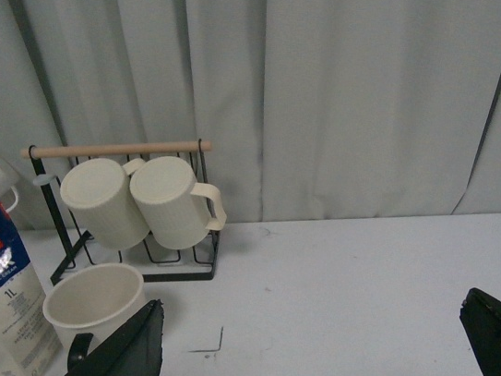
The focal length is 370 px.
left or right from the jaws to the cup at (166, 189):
left
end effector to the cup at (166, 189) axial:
11.8 inches
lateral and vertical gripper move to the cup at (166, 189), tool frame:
left 4.9 inches and down 4.3 inches
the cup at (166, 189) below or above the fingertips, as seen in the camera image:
above
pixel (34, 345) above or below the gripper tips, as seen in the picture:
below
